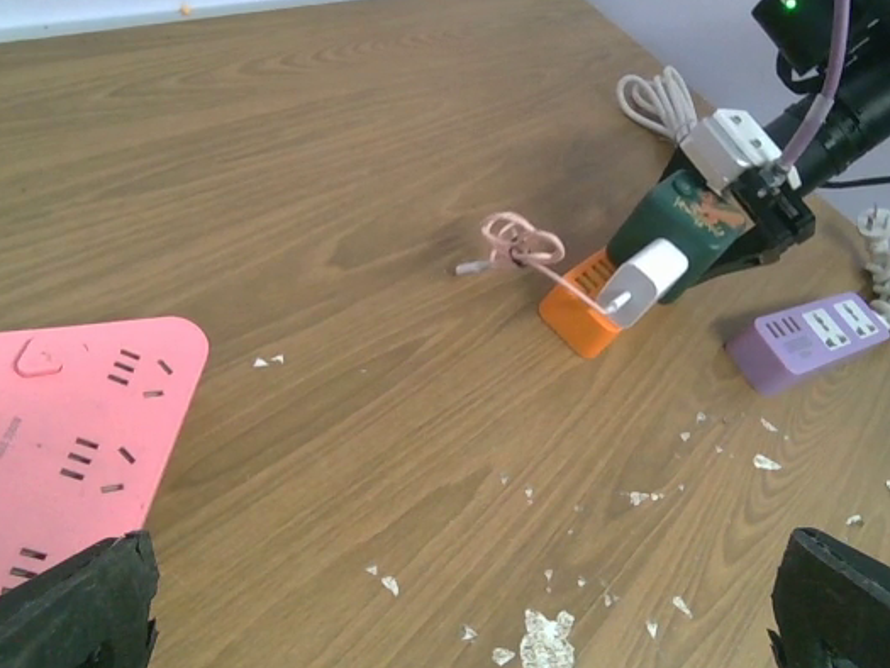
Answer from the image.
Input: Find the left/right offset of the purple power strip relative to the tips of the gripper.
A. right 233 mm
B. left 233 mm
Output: A. right 233 mm
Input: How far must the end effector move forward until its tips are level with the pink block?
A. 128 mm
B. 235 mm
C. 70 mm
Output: A. 128 mm
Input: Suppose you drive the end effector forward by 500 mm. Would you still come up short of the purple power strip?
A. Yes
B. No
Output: B. No
